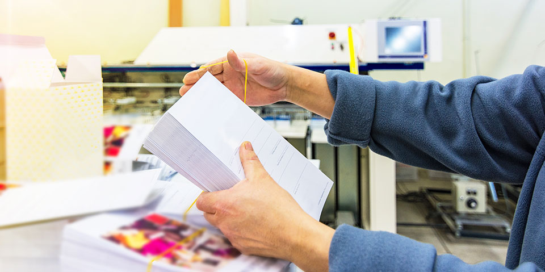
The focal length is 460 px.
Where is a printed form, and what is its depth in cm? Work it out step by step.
Location: (247, 125)
Edge pixels: (184, 95), (325, 198)
Span in the image = sqrt((325 - 184)**2 + (198 - 95)**2) = 175 px
True span ~ 23.8 cm
Distance from the camera = focal length * true span / span in the image = 460 * 23.8 / 175 = 62.6 cm
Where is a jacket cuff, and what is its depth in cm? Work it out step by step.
Location: (350, 108)
Edge pixels: (350, 73), (350, 143)
Span in the image = 143 - 73 = 70 px
True span ~ 11.8 cm
Distance from the camera = focal length * true span / span in the image = 460 * 11.8 / 70 = 77.5 cm
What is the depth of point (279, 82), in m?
0.82
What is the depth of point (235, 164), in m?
0.58
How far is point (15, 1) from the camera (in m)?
0.41
